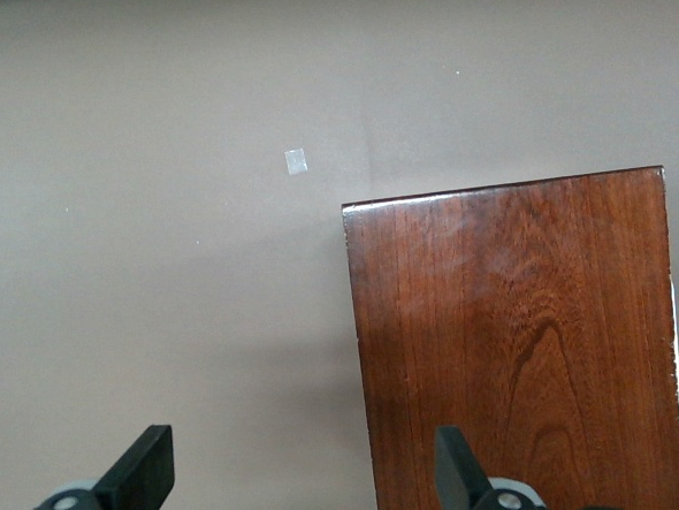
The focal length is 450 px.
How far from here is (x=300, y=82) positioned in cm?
56.3

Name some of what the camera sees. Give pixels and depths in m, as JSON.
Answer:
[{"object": "box", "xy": [513, 344], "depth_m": 0.363}]

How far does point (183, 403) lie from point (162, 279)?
0.171 m

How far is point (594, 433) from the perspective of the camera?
36.4 cm

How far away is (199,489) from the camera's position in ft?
1.962

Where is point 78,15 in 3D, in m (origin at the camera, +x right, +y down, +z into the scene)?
(-0.334, -0.306, 0.571)

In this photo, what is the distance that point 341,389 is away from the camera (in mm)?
582

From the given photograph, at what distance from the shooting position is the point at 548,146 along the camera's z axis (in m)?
0.555

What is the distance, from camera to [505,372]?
364 millimetres

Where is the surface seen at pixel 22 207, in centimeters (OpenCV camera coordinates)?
(-42.5, -6.3, 58.8)

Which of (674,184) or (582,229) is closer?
(582,229)

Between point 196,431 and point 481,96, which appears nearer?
point 481,96

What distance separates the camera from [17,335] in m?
0.598

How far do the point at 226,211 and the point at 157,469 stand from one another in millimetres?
467

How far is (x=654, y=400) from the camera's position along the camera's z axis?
0.361 m

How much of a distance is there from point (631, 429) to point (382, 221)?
0.877 feet

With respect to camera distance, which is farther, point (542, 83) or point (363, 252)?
point (542, 83)

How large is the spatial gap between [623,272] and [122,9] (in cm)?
63.5
